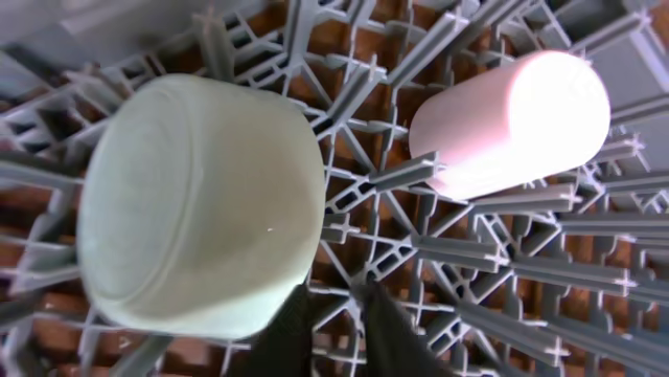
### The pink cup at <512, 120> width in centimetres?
I'd estimate 6.0 centimetres.

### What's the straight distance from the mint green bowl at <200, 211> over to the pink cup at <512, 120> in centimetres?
~13.9 centimetres

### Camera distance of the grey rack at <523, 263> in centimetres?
Maybe 23.4 centimetres.

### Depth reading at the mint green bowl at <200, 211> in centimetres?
Its depth is about 11.5 centimetres.

